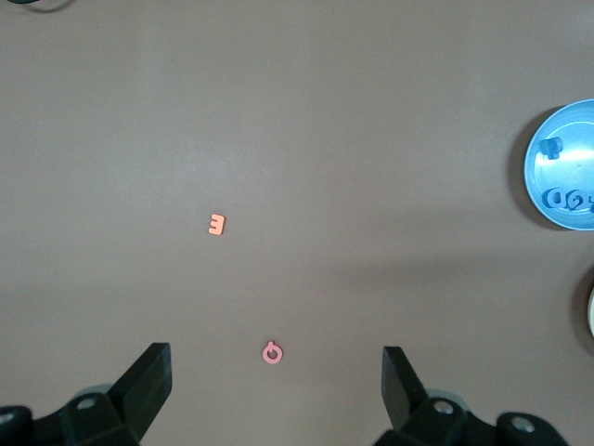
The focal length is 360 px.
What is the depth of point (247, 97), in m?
0.57
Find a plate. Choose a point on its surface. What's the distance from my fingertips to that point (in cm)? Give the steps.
Where the fingertips would meet: pixel (277, 363), depth: about 16.4 cm
Plate: pixel (560, 155), depth: about 56.4 cm
Forward = object depth - fingertip depth = 56.4 - 16.4 = 40.0 cm
Right of the fingertips: about 42.2 cm
Down from the fingertips: about -17.5 cm
Total distance = sqrt(forward^2 + right^2 + down^2) = sqrt(40.0^2 + 42.2^2 + (-17.5)^2) = 60.7 cm
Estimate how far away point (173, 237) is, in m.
0.60
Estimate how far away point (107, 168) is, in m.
0.59
